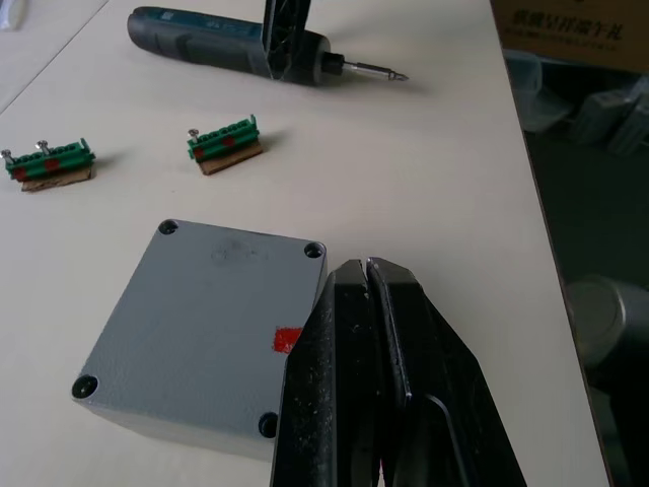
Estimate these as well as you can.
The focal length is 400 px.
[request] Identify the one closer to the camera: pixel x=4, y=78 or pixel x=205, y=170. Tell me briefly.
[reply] That's pixel x=205, y=170.
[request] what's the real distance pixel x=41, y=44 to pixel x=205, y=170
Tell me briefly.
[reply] Roughly 230 millimeters in a straight line.
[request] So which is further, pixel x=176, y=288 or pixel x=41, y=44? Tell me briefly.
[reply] I think pixel x=41, y=44.
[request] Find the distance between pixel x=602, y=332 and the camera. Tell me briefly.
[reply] The depth is 293 millimeters.
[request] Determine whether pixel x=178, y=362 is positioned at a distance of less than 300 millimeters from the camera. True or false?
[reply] True
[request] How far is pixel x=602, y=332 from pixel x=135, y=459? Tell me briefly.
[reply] Around 315 millimeters, point to point.
